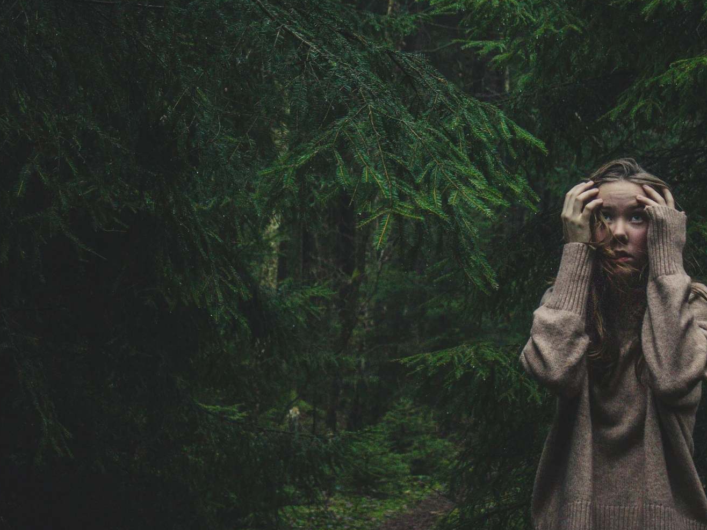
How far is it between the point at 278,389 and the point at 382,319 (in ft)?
25.9

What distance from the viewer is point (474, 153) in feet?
13.1

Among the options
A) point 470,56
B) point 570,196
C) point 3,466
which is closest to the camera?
point 570,196

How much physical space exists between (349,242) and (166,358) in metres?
9.97

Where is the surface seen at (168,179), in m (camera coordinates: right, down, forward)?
(-0.89, -0.42, 4.65)

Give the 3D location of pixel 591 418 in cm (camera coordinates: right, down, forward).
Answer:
(63, 41, 249)

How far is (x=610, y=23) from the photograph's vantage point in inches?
213

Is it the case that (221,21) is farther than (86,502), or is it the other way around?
(86,502)

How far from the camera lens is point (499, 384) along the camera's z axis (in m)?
5.30

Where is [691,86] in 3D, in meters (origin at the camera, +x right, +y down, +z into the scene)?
(1.74, -0.92, 4.71)

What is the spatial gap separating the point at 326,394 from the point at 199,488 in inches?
326

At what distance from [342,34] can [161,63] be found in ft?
2.67

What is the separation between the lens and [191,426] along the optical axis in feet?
22.1

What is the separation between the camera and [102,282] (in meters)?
5.88

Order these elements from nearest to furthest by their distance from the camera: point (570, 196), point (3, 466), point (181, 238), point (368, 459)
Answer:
point (570, 196), point (181, 238), point (3, 466), point (368, 459)

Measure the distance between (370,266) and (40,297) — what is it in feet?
32.2

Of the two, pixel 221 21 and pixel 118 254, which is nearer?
pixel 221 21

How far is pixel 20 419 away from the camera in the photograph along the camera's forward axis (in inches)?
221

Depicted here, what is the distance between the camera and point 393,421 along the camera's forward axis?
15.3 metres

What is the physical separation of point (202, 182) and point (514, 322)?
7606 mm

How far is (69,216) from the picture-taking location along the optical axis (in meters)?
5.52

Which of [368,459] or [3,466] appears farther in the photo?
[368,459]

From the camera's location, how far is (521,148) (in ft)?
19.7
